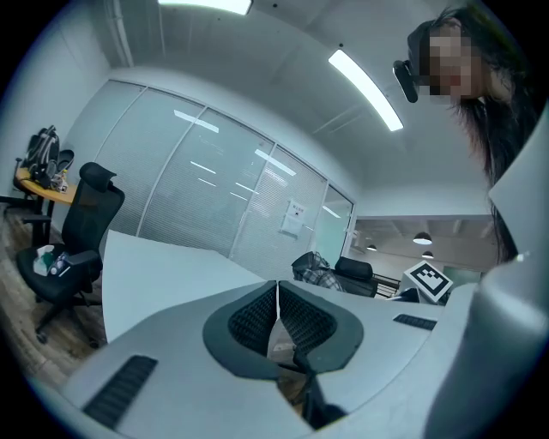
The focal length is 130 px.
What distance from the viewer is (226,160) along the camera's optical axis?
140.2 centimetres

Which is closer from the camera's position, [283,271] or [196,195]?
[196,195]

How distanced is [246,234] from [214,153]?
1.044 meters

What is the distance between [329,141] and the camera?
2.246m

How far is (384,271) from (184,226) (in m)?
4.266

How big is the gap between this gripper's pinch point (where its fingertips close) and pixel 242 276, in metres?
0.935

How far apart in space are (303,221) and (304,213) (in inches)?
5.20

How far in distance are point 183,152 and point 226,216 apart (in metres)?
0.887

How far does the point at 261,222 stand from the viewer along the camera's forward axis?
162.3 cm

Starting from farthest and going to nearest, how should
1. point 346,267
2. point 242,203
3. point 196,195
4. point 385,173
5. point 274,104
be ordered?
point 385,173 → point 274,104 → point 242,203 → point 196,195 → point 346,267

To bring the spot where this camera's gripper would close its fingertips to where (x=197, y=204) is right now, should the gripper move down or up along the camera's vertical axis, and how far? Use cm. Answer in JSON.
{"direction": "up", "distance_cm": 20.7}

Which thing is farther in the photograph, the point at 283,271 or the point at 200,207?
the point at 283,271

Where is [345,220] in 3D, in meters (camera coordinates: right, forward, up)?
(1.475, 2.530, -0.045)

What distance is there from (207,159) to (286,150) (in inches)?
43.08

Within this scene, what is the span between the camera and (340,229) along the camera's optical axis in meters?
2.462

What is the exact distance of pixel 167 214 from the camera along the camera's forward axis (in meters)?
1.128

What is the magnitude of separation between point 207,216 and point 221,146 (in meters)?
0.853

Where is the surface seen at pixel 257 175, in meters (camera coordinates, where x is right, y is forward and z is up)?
(-0.220, 1.592, 0.552)

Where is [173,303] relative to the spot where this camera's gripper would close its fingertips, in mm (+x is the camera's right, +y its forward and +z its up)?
(-358, 221, -242)

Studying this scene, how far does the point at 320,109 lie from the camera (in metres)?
1.911

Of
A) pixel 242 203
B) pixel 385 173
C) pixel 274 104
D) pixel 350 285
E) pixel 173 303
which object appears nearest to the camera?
pixel 173 303

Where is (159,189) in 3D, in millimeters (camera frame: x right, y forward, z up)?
(-1207, 1079, 311)

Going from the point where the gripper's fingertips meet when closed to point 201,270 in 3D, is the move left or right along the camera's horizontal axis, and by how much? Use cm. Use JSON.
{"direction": "left", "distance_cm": 46.9}

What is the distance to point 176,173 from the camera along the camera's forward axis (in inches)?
45.39

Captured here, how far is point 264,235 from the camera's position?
164.6 centimetres

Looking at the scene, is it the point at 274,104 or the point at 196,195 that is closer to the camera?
the point at 196,195

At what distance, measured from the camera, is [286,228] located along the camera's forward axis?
1.801 metres
